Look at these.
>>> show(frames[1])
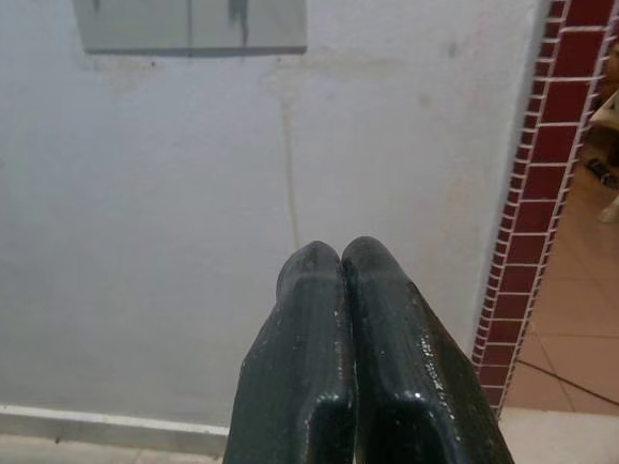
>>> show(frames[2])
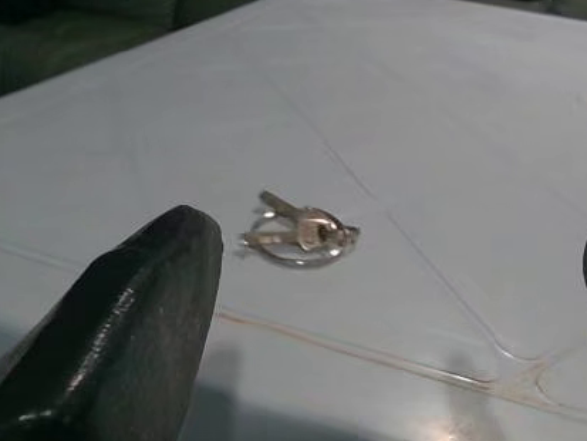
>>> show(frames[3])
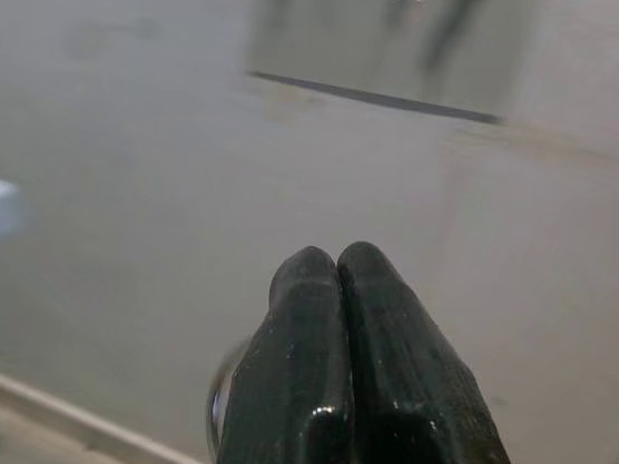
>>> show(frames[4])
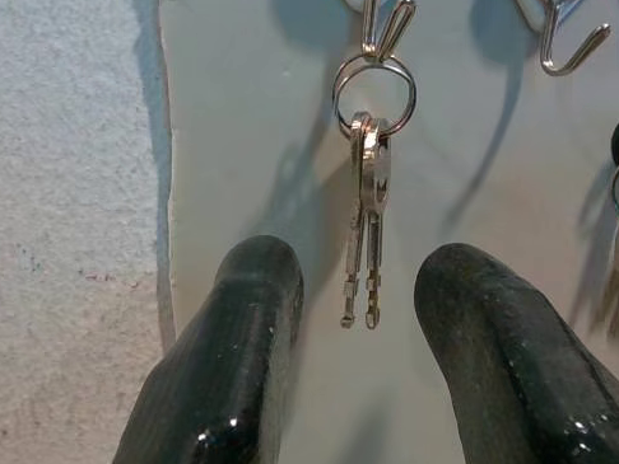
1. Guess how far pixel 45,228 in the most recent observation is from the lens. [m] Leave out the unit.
0.127
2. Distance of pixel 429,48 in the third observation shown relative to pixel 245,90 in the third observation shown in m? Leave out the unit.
0.245
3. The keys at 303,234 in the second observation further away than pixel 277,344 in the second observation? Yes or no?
Yes.
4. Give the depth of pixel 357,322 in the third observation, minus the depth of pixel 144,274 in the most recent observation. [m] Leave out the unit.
-0.070
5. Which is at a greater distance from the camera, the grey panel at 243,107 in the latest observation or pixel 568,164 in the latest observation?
pixel 568,164 in the latest observation
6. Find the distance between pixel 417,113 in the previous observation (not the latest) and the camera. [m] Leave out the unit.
0.548
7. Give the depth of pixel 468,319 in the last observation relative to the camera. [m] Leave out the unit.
0.077
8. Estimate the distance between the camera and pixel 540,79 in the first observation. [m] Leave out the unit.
0.499
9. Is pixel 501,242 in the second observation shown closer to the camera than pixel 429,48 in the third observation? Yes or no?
Yes.
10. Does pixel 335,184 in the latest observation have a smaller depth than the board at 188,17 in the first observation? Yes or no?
Yes.
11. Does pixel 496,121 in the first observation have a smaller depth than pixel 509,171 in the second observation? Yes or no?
No.
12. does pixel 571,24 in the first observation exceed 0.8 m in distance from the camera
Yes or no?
No.
